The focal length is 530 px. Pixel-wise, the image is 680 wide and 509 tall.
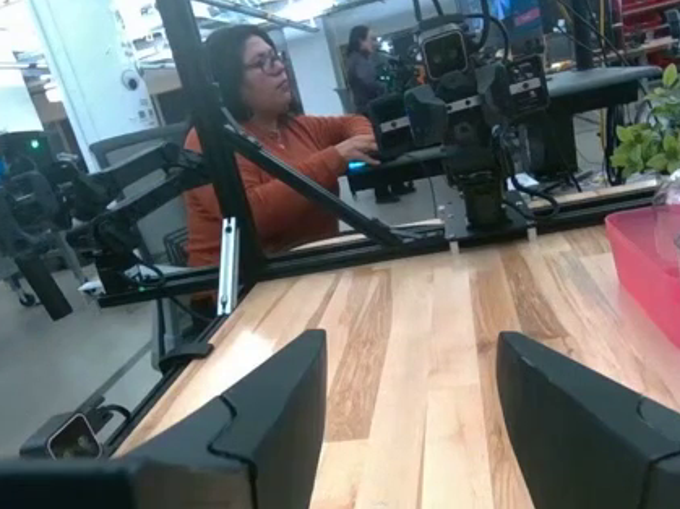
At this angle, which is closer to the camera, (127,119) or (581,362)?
(581,362)

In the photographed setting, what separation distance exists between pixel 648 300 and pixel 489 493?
0.701 feet

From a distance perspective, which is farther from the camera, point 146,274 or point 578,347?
point 146,274

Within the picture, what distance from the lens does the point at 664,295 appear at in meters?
0.36

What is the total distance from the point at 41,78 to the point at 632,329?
4619mm

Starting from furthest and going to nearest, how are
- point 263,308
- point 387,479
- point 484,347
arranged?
point 263,308 > point 484,347 > point 387,479

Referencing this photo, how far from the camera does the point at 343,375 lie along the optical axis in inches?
16.28

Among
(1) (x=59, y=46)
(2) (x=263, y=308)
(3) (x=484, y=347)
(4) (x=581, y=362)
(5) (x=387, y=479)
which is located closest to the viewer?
(5) (x=387, y=479)

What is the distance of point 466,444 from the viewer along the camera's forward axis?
0.32 m

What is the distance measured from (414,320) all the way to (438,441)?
0.15m

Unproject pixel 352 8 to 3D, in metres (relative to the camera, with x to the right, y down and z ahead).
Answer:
(0.102, -1.835, 3.963)

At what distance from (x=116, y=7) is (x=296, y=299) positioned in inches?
152.52

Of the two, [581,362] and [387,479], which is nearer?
[387,479]

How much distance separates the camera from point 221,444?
0.06 metres

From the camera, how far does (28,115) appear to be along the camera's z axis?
13.317 ft

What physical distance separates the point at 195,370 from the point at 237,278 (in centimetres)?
19.6

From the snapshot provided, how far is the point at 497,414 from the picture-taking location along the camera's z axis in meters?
0.34

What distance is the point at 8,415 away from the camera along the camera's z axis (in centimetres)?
206.9

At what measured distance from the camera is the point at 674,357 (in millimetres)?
342

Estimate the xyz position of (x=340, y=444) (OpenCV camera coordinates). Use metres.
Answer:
(0.000, 0.125, 0.344)

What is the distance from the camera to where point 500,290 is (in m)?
0.48

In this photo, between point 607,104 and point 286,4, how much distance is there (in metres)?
3.43

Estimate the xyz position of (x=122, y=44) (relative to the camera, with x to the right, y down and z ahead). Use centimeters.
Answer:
(-150.4, -145.7, 374.6)
